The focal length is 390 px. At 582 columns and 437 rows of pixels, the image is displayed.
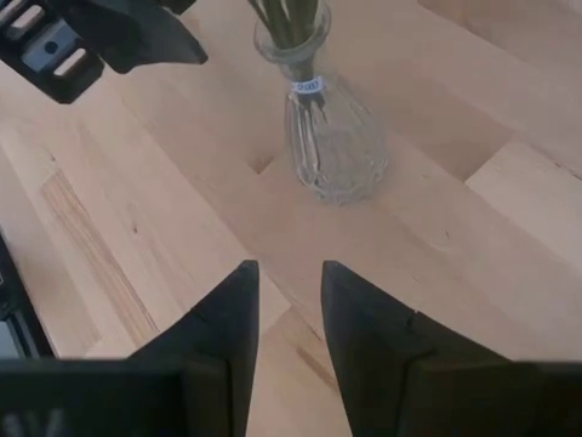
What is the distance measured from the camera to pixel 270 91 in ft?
1.105

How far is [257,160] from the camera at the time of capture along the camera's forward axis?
0.320 m

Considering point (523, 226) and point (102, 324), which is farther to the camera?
point (102, 324)

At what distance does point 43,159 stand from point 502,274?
1.420 feet

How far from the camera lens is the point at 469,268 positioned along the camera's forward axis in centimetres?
25.6

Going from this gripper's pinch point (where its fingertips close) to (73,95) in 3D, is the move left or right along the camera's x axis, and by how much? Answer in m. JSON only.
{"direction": "left", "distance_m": 0.119}

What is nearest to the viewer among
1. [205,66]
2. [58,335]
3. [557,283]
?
[557,283]

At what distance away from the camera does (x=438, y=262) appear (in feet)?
0.858

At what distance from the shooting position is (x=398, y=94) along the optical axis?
0.304 meters

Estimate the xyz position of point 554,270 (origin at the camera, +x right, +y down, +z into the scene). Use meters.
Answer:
(0.156, 0.031, 0.244)

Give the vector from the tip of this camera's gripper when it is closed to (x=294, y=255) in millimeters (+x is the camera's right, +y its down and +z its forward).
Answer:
(1, 9, 178)

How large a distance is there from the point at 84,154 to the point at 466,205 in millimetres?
349

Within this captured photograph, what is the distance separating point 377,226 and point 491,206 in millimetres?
72

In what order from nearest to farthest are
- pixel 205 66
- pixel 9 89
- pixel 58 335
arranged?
pixel 58 335 < pixel 205 66 < pixel 9 89

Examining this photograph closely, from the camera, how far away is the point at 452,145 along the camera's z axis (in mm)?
281

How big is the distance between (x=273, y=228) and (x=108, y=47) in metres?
0.165

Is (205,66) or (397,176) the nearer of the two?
(397,176)

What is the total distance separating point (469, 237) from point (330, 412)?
0.472 ft

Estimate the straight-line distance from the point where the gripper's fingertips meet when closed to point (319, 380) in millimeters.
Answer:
174

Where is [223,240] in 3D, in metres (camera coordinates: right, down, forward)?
(-0.054, 0.018, 0.307)

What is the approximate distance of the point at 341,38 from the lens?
333 mm

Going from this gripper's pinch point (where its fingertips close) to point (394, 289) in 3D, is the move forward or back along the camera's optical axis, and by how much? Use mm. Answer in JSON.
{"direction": "forward", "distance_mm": 154}

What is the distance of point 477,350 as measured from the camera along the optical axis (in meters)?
0.063

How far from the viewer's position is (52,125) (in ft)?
1.330

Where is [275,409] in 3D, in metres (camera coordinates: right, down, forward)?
(-0.011, 0.128, 0.260)

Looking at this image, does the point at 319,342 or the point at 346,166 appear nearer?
the point at 319,342

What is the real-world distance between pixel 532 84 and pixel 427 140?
7.7 centimetres
